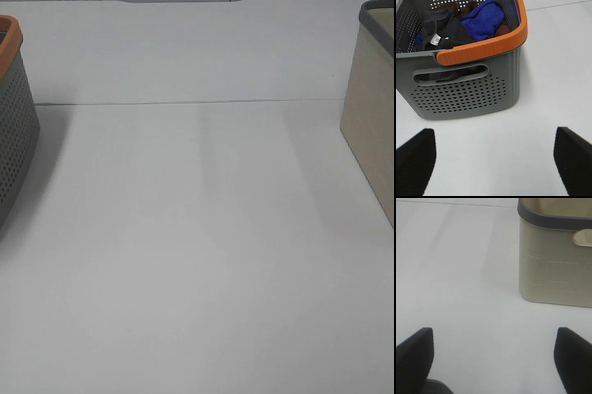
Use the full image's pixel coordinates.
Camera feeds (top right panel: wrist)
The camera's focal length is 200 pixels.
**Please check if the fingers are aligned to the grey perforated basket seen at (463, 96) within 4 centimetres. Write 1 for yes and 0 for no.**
0

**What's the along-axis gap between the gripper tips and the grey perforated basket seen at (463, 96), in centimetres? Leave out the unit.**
24.4

